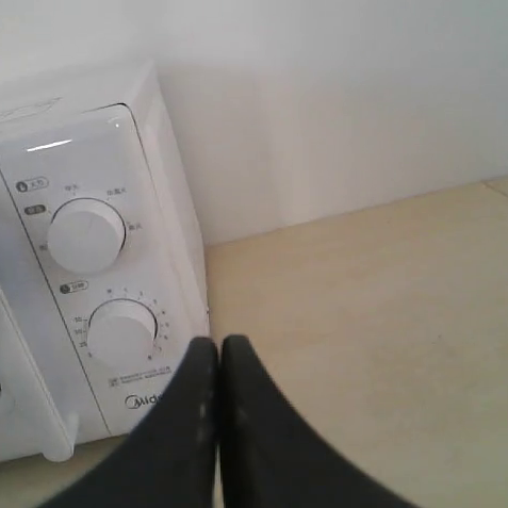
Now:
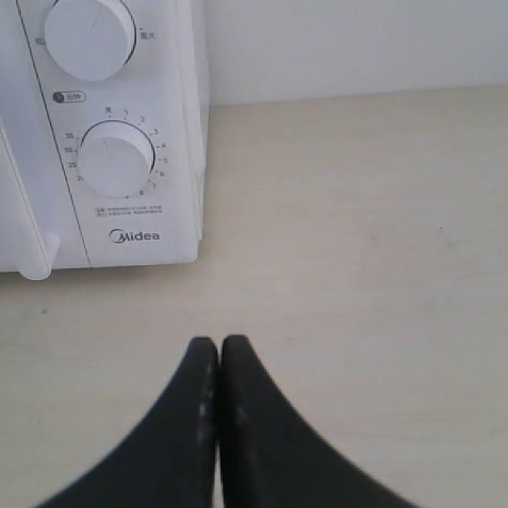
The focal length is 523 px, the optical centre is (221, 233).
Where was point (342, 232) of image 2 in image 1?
[346, 357]
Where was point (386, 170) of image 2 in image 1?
[376, 286]
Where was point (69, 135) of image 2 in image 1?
[78, 319]
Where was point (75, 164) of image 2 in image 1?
[85, 343]
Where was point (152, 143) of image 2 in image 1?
[153, 312]
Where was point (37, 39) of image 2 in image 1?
[42, 246]
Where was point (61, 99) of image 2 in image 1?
[67, 290]
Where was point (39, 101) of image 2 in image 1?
[48, 295]
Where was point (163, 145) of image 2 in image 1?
[163, 312]
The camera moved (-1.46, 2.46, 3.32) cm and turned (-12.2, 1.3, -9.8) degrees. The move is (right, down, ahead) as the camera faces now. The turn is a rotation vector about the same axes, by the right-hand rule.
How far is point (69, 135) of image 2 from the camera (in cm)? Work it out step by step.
Same point in image 1: (78, 319)
Lens distortion: small
With the camera's turn undone = (78, 319) rotated by (12.2, -1.3, 9.8) degrees = (63, 181)
Disparity in y = 181 - 135 = 46 px
Pixels from centre = 181 - 233 = -52 px
Depth = (focal length × move down - pixels from centre × move ahead) / disparity = (523 × 2.46 - (-52) × 3.32) / 46 = (1286.58 - (-172.64)) / 46 = 1459.22 / 46 = 31.7 cm
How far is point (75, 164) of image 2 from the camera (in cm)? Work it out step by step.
Same point in image 1: (85, 343)
Lens distortion: small
With the camera's turn undone = (85, 343) rotated by (12.2, -1.3, 9.8) degrees = (68, 206)
Disparity in y = 206 - 164 = 42 px
Pixels from centre = 206 - 233 = -27 px
Depth = (focal length × move down - pixels from centre × move ahead) / disparity = (523 × 2.46 - (-27) × 3.32) / 42 = (1286.58 - (-89.64)) / 42 = 1376.22 / 42 = 32.8 cm
